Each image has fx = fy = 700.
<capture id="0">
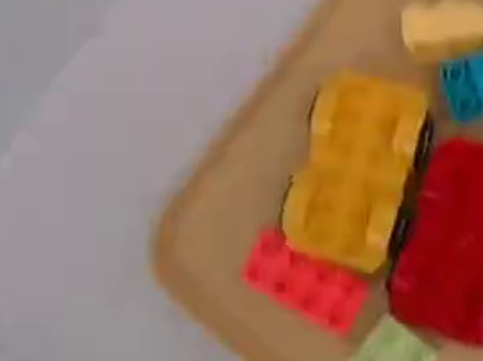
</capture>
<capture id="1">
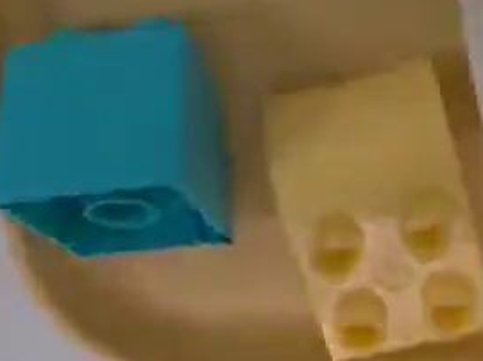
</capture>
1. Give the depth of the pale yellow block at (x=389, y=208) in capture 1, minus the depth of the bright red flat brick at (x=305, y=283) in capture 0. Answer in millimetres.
-247 millimeters
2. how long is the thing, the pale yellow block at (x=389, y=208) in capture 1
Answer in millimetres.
Approx. 51 millimeters
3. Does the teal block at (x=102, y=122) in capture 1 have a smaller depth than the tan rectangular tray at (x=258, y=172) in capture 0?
Yes
